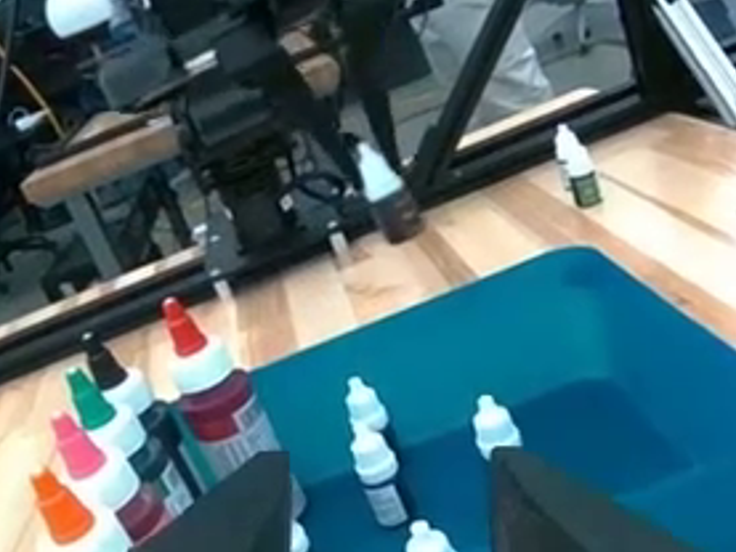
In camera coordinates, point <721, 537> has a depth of 0.264 metres.
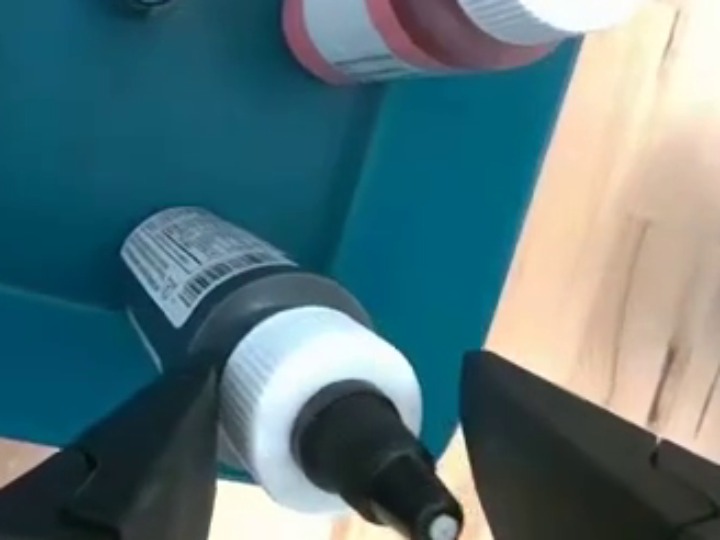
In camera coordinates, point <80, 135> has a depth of 0.173 metres.
